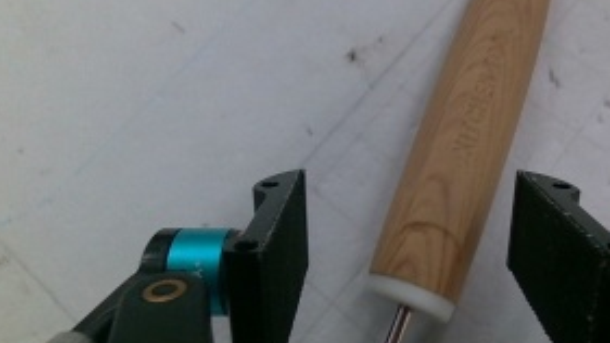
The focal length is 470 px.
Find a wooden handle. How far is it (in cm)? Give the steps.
Location: (439, 207)
Edge pixels: (430, 99), (515, 127)
Apparent span = √((515 − 430)² + (127 − 99)²) = 89 px
True span ≈ 2.2 cm
Distance = focal length × true span / apparent span = 470 × 2.2 / 89 = 11.6 cm
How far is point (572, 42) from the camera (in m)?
0.14
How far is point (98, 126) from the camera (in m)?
0.14
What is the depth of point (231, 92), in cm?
14.0
